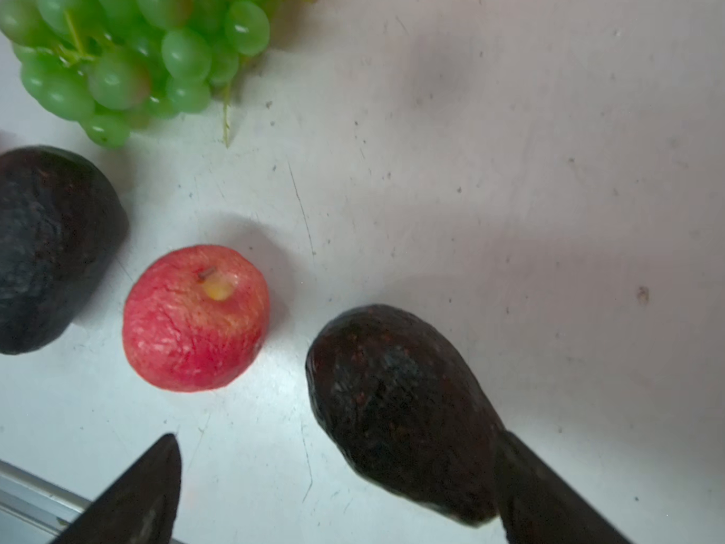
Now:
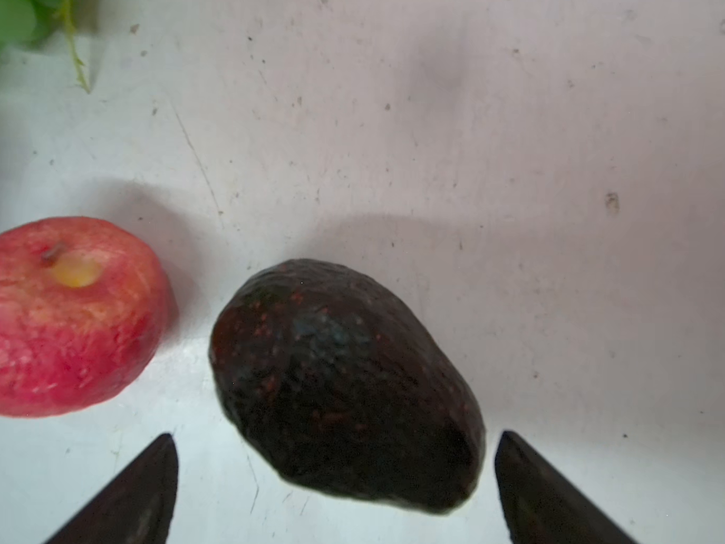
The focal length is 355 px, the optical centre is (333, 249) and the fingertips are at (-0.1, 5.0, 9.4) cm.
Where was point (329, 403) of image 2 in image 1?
[402, 420]
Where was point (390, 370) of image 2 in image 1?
[450, 403]
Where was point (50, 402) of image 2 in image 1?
[192, 382]
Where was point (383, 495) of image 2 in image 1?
[430, 498]
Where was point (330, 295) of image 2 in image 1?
[410, 339]
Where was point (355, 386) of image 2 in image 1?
[423, 411]
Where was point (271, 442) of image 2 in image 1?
[353, 441]
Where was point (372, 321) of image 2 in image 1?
[439, 364]
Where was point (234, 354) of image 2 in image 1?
[334, 371]
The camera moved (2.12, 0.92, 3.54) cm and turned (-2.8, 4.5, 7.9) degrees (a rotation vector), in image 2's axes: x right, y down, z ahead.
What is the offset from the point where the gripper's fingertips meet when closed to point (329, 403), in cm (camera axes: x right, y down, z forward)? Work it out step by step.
Same point in image 1: (402, 420)
Lens distortion: small
Corrected for the turn = (402, 420) rotated by (2.8, -4.5, -7.9) degrees = (393, 388)
Shift in x = 393 - 329 = 64 px
Pixels from centre = 393 - 333 = 60 px
Depth = (focal length · move right - pixels from centre · move ahead) / shift = (355 · 2.12 - 60 · 3.54) / 64 = (752.6 - 212.4) / 64 = 540.2 / 64 = 8.4 cm
Right of the camera ≈ -0.1 cm
Down from the camera ≈ 3.4 cm
From the fingertips = (right, down, depth) - fingertips = (-0.1, 3.4, 8.4) - (-0.1, 5.0, 9.4) = (0.0, -1.6, -1.0) cm
Between the fingers? no
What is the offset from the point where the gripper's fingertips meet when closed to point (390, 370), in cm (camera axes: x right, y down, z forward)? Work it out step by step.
Same point in image 1: (450, 403)
Lens distortion: small
Corrected for the turn = (450, 403) rotated by (2.8, -4.5, -7.9) degrees = (436, 365)
Shift in x = 436 - 390 = 46 px
Pixels from centre = 436 - 333 = 103 px
Depth = (focal length · move right - pixels from centre · move ahead) / shift = (355 · 2.12 - 103 · 3.54) / 46 = (752.6 - 364.62) / 46 = 387.98 / 46 = 8.4 cm
Right of the camera ≈ 1.4 cm
Down from the camera ≈ 2.7 cm
From the fingertips = (right, down, depth) - fingertips = (1.4, 2.7, 8.4) - (-0.1, 5.0, 9.4) = (1.5, -2.3, -1.0) cm
Between the fingers? no
